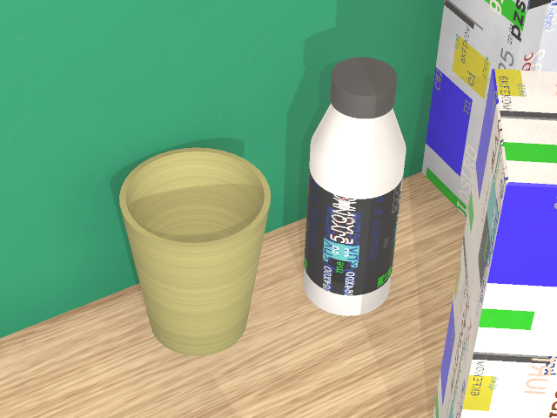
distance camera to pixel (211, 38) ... 56.9 cm.
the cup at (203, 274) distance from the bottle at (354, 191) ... 8.1 cm.
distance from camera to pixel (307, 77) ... 61.8 cm.
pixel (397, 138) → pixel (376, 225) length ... 4.6 cm.
